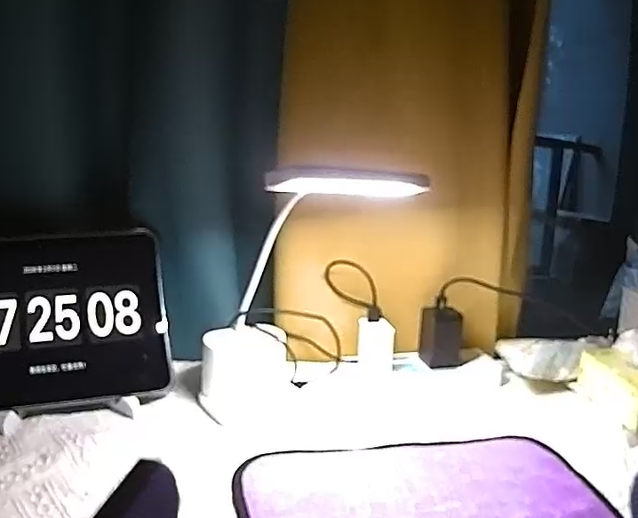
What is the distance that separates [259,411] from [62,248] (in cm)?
27.5

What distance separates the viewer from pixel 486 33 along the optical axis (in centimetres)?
54.1

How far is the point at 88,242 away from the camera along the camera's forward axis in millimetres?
560

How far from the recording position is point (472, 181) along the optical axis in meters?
0.598

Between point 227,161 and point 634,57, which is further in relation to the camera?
point 634,57

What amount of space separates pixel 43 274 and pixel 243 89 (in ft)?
0.966

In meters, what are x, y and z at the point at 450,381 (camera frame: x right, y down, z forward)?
(0.150, 0.141, 0.603)

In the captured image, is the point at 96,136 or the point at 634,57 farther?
the point at 634,57

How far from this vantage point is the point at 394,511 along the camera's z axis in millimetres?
383

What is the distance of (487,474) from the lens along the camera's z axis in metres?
0.431

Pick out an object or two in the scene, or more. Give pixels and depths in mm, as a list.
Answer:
- white desk lamp [346,182]: 432 mm
- black tablet clock [54,322]: 519 mm

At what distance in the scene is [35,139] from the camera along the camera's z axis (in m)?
0.545

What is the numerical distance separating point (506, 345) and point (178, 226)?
17.15 inches

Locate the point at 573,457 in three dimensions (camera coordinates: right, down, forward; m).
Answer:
(0.243, 0.190, 0.459)

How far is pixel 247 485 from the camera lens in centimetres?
41.3

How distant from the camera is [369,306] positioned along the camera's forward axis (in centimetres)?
64.6

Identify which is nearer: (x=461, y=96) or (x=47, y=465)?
(x=47, y=465)

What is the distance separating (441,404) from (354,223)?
22.6 cm
